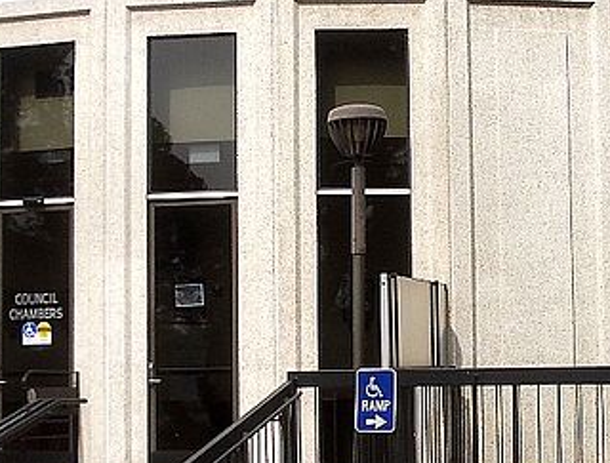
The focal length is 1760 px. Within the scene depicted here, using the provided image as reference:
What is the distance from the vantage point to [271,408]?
1237cm

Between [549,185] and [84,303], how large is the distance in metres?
4.39

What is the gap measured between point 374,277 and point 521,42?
256 cm

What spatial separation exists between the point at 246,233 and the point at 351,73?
70.1 inches

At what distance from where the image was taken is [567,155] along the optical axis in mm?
16020

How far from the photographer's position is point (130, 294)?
1610cm

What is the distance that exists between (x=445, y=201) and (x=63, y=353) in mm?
3803

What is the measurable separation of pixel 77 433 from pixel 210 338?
4.83 feet

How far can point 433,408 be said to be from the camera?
13.4 metres

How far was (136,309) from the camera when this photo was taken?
16.1 metres

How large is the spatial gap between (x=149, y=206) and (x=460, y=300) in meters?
3.00

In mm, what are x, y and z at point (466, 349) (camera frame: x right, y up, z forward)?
(1426, -1046, 15561)

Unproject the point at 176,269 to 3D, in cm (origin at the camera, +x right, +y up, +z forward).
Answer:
(-118, -35, 1617)

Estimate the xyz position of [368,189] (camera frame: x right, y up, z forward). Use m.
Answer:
(0.58, 0.38, 16.03)

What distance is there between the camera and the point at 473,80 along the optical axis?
52.4 feet

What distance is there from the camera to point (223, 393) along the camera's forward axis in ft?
52.4

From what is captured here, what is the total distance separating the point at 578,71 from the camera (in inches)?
637

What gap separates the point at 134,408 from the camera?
52.4ft
